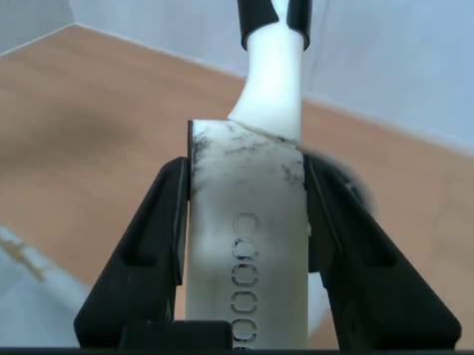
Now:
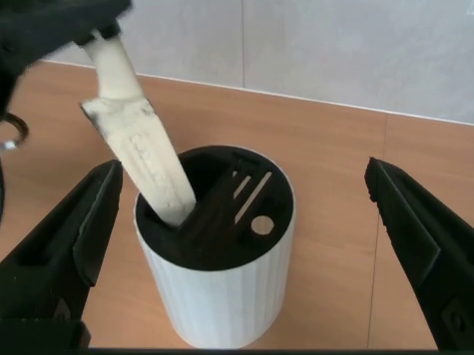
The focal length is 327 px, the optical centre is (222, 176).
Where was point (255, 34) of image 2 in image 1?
[336, 41]
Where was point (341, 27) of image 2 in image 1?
[432, 46]
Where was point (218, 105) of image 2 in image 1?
hidden
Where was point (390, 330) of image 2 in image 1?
out of view
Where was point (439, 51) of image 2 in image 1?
out of view
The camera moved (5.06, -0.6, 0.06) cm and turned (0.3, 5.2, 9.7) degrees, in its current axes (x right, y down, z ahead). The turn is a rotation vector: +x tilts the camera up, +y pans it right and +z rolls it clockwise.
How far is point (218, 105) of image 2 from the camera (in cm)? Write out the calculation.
Same point in image 1: hidden, so can't triangulate
Depth by eye ≈ 74.7 cm
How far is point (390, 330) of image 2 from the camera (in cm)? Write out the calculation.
Same point in image 1: out of view, so can't triangulate
Depth by eye ≈ 39.2 cm
